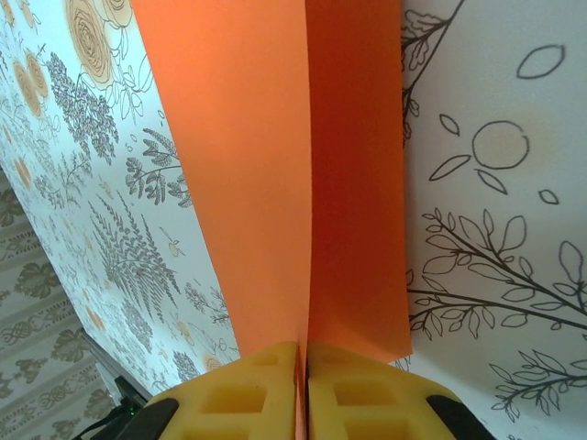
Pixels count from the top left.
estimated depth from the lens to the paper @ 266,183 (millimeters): 103
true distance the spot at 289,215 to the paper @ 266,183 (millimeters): 12
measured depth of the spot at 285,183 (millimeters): 96
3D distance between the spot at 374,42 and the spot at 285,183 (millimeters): 42
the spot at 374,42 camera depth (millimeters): 67
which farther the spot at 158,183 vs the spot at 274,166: spot at 158,183
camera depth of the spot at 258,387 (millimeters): 69
